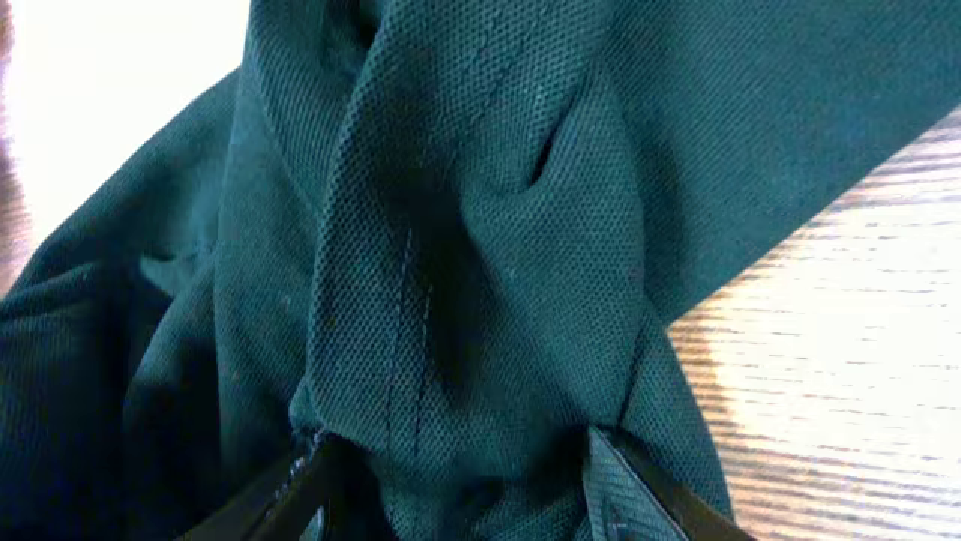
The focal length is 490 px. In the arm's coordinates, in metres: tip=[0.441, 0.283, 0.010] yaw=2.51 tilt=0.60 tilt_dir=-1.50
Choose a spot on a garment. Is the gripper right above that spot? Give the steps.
Garment: at (388, 260)
Going straight down, the gripper lands at: (474, 447)
Gap right in the picture ≈ -0.007 m
Gap up in the picture ≈ 0.035 m
Picture right, in the arm's axes = (cos(yaw), sin(yaw)) = (cos(2.51), sin(2.51)) = (-0.807, 0.590)
Picture up, in the arm's axes = (-sin(yaw), cos(yaw)) = (-0.590, -0.807)
Move = gap right × picture right + gap up × picture up = -0.007 × (-0.807, 0.590) + 0.035 × (-0.590, -0.807) = (-0.015, -0.032) m
Target = tip + move = (0.441, 0.283) + (-0.015, -0.032) = (0.426, 0.251) m
Length of the move = √((-0.015)² + (-0.032)²) = 0.035 m
Lined up (within 0.02 m)? 0.035 ≥ 0.02, so no
